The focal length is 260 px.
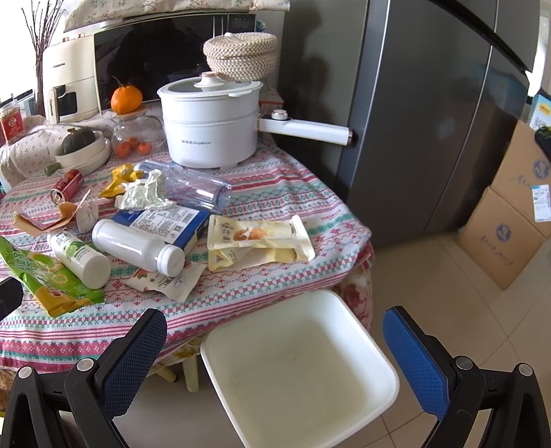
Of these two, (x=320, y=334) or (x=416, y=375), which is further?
(x=320, y=334)

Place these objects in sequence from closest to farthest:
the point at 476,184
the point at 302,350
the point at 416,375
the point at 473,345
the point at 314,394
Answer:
the point at 416,375
the point at 314,394
the point at 302,350
the point at 473,345
the point at 476,184

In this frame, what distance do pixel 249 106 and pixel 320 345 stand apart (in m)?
0.495

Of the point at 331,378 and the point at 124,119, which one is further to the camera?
the point at 124,119

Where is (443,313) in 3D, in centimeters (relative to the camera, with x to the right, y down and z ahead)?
(53.2, 25.7, 67.1)

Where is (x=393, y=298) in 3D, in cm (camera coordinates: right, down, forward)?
(35.4, 19.8, 70.8)

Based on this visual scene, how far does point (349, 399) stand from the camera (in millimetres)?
375

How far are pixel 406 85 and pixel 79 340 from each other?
2.419 feet

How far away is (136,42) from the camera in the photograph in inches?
17.77

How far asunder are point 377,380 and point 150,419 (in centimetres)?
47.5

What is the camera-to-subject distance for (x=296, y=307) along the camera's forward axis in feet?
1.341

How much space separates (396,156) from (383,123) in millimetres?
108

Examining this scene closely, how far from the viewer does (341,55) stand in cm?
50.0

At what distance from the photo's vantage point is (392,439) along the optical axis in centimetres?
40.1

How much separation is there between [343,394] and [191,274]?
0.339 metres

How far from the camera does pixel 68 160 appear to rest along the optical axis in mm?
455

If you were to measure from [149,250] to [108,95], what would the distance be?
545mm

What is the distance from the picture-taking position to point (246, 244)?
341 mm

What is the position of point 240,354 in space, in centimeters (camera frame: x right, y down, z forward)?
(-6.0, 20.2, 39.0)

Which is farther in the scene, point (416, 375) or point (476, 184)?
point (476, 184)

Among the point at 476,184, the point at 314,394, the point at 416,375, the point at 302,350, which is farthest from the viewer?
the point at 476,184

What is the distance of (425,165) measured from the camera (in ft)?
2.050

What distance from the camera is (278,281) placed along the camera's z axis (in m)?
0.335
